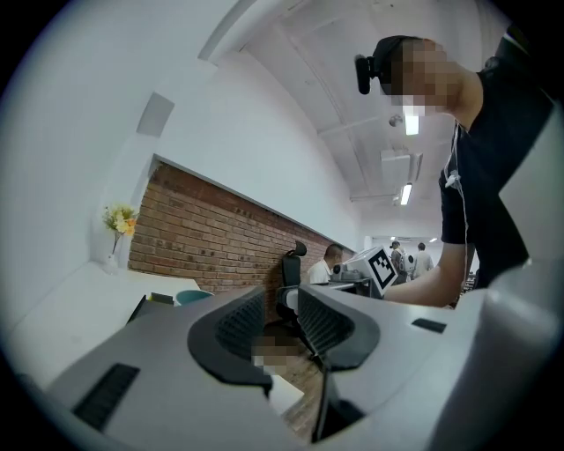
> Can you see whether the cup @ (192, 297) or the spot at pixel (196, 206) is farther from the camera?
the spot at pixel (196, 206)
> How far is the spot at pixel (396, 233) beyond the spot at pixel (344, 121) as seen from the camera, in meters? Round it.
2.0 m
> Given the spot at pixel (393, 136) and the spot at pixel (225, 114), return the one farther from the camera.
the spot at pixel (393, 136)
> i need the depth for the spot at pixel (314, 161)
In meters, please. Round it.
1.8 m
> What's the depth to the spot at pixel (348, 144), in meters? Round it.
2.0 m
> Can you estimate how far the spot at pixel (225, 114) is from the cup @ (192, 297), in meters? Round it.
1.2 m
